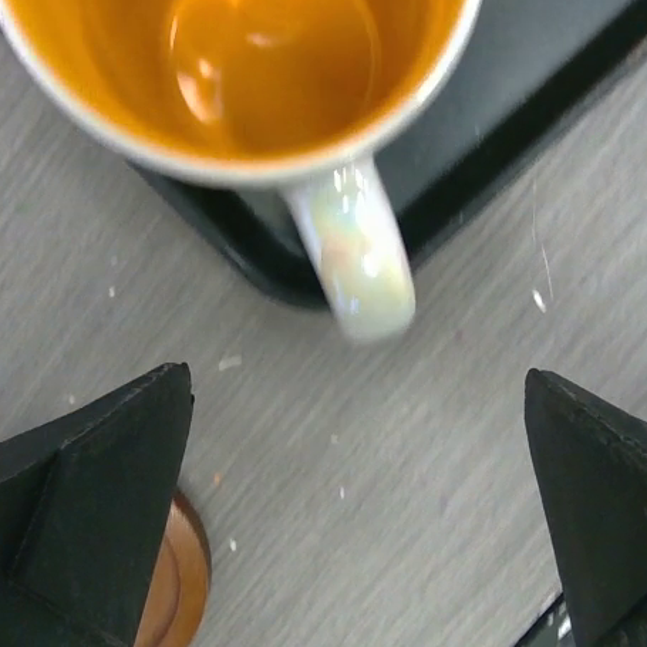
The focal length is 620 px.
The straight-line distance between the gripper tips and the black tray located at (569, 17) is 16.9 cm.
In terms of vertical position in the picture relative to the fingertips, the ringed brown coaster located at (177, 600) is further down.
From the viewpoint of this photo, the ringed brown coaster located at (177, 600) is 24.2 cm away.
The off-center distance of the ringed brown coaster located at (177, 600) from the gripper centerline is 7.3 cm to the left.
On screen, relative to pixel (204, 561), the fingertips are higher.
